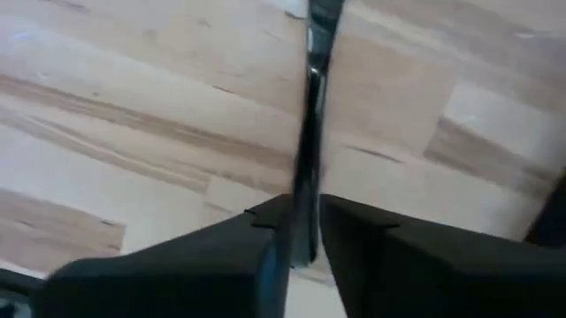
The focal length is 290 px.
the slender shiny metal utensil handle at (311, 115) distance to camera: 15 cm.
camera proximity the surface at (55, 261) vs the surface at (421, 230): The surface at (421, 230).
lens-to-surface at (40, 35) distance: 14 cm.
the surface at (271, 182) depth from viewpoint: 16 cm.
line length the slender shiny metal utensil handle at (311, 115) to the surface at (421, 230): 10 cm.
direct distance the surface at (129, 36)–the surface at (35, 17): 4 cm.
